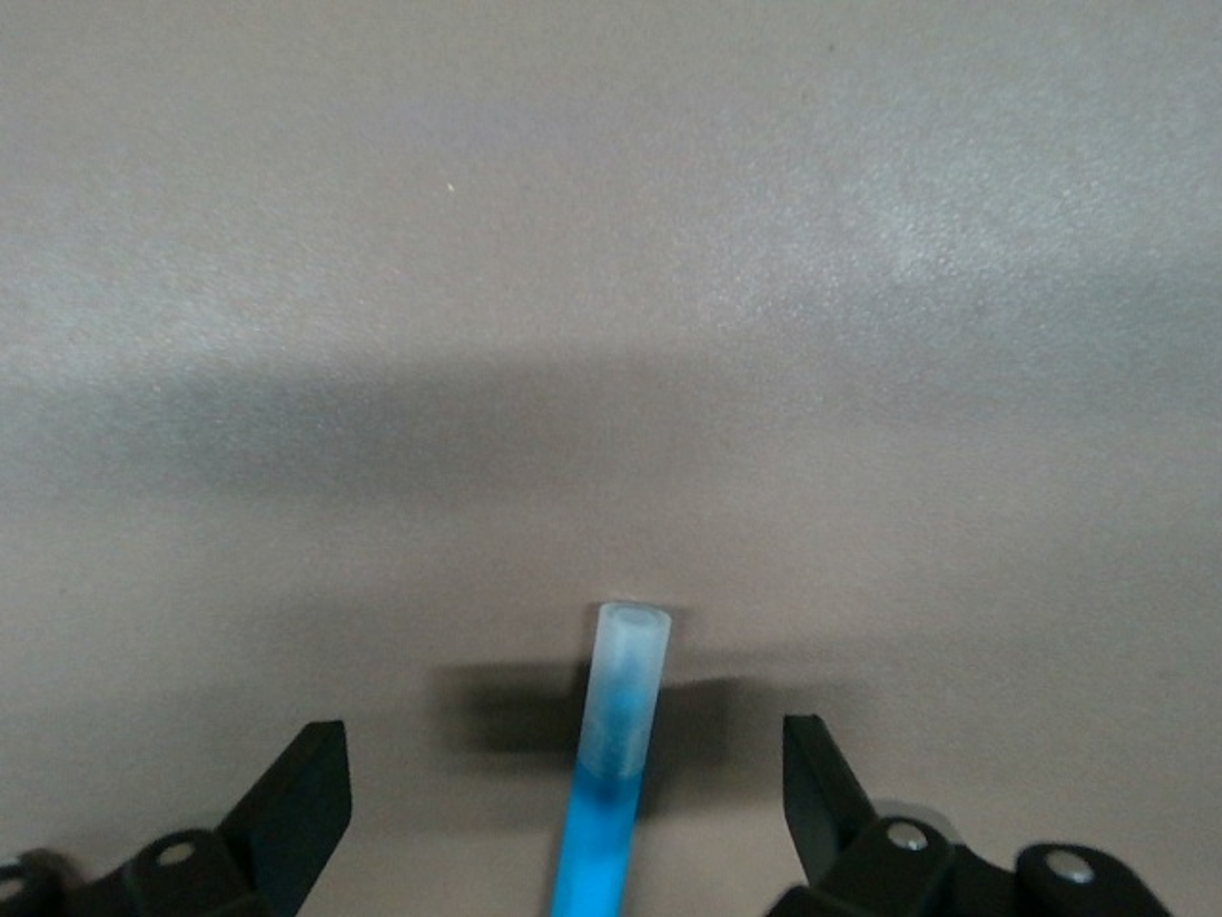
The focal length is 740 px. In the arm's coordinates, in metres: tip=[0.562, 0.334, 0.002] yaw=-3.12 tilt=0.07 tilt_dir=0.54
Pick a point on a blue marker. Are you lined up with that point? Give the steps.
Blue marker: pixel (631, 640)
Where the gripper would land: (570, 715)
Offset right in the image ≈ 0.014 m
Offset up in the image ≈ 0.022 m
Image right, in the arm's axes = (cos(yaw), sin(yaw)) = (cos(-3.12), sin(-3.12)) = (-1.000, -0.022)
Image up, in the arm's axes = (-sin(yaw), cos(yaw)) = (0.022, -1.000)
Move = offset right × image right + offset up × image up = 0.014 × (-1.000, -0.022) + 0.022 × (0.022, -1.000) = (-0.014, -0.022) m
Target = tip + move = (0.562, 0.334) + (-0.014, -0.022) = (0.548, 0.312) m
Length of the move = √((-0.014)² + (-0.022)²) = 0.026 m
Lined up (within 0.02 m)? 0.026 ≥ 0.02, so no
